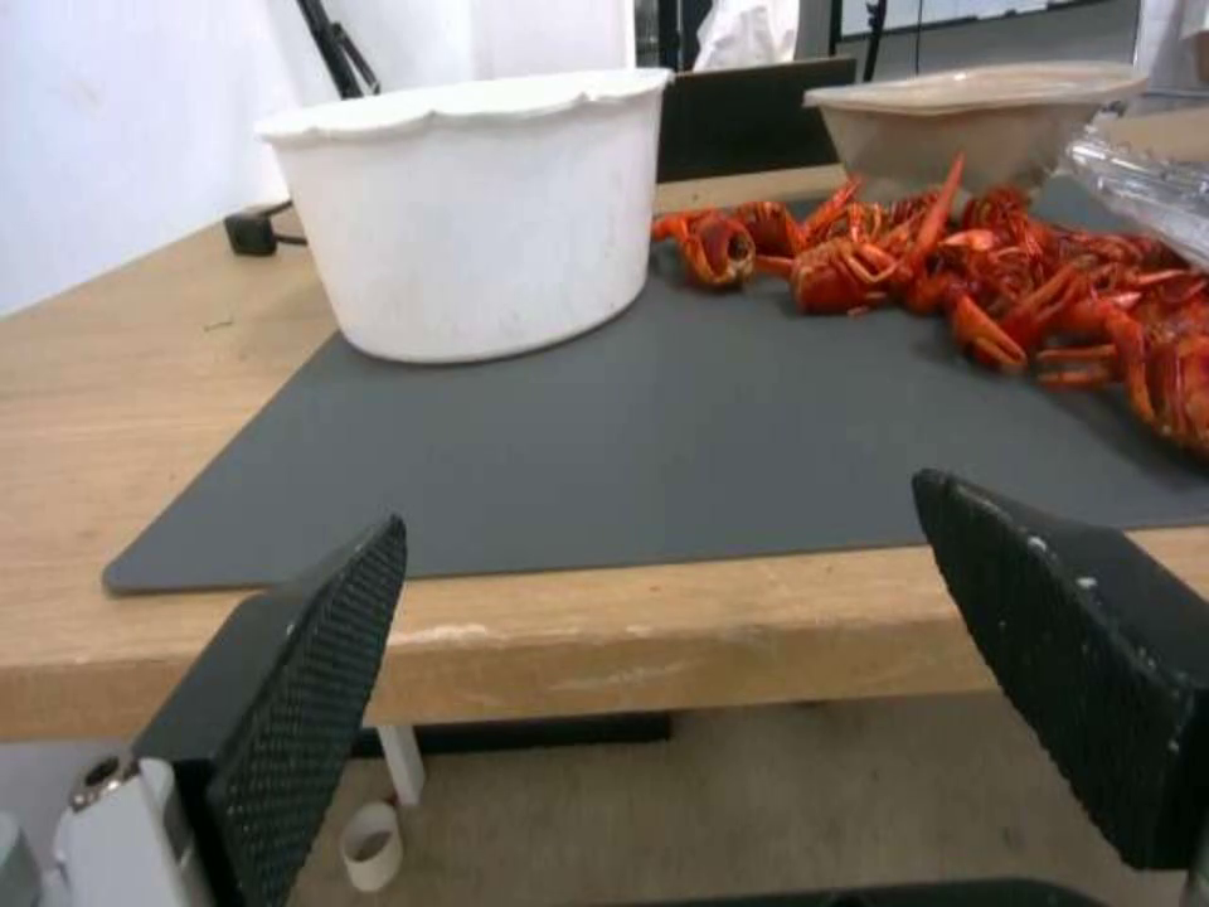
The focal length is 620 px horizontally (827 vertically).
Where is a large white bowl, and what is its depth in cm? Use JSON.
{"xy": [479, 213], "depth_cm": 27.0}
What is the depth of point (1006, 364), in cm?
24.1
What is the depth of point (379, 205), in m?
0.269
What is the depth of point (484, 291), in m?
0.288
